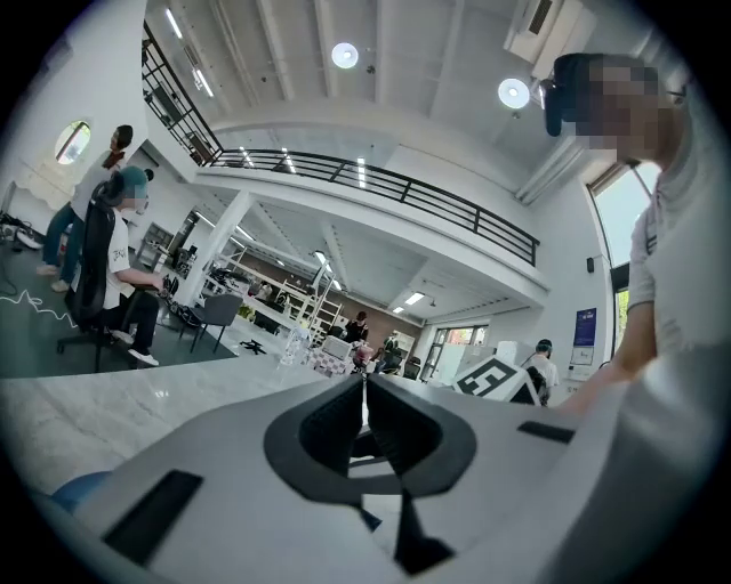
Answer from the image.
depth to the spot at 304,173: 2.90 m
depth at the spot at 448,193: 2.61 m
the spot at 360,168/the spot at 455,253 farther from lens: the spot at 360,168
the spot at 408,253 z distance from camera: 3.15 m
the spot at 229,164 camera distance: 3.21 m
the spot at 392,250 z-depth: 3.28 m
